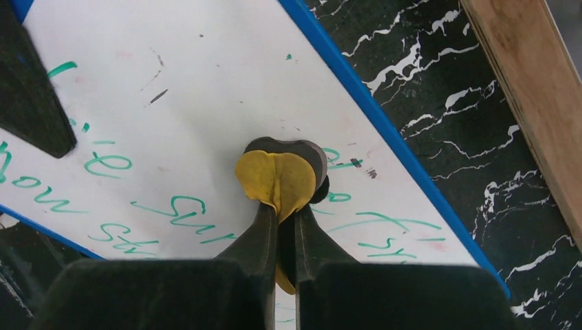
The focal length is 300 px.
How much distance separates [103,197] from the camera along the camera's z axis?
0.163 metres

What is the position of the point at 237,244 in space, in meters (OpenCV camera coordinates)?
(-0.016, 0.023, 0.090)

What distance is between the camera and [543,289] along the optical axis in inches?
12.62

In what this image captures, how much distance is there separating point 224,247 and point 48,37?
132mm

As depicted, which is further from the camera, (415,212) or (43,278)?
(43,278)

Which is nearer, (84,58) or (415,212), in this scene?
(84,58)

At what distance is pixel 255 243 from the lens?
0.090 metres

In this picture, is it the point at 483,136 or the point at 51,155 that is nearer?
the point at 51,155

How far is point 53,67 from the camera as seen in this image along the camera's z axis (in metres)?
0.117

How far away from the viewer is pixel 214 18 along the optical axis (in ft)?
0.339

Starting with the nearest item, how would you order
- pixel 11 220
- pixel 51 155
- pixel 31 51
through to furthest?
pixel 31 51, pixel 51 155, pixel 11 220

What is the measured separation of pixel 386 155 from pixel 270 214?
0.060 metres

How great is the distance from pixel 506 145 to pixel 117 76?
336mm

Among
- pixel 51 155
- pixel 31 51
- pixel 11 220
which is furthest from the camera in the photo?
pixel 11 220

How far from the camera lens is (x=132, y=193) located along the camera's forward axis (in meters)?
0.160

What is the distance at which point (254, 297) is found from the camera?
1.96 inches

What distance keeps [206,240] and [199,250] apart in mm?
12

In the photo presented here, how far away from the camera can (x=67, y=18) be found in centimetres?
10.7

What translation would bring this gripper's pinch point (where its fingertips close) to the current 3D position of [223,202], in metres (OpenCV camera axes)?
(-0.029, 0.001, 0.012)

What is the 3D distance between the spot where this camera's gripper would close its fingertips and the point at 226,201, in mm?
29

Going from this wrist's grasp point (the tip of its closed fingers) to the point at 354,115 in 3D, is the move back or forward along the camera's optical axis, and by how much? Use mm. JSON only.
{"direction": "back", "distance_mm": 25}

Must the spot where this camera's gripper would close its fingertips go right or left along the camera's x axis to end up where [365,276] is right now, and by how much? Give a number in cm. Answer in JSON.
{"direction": "right", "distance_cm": 1.6}

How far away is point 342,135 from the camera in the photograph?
13.0cm

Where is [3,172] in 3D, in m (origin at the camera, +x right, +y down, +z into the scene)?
(-0.151, 0.003, 0.154)

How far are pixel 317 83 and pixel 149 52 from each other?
0.065m

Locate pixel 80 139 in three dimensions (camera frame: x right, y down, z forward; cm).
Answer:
(-9.9, -1.3, 13.9)

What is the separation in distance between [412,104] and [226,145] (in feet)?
0.684
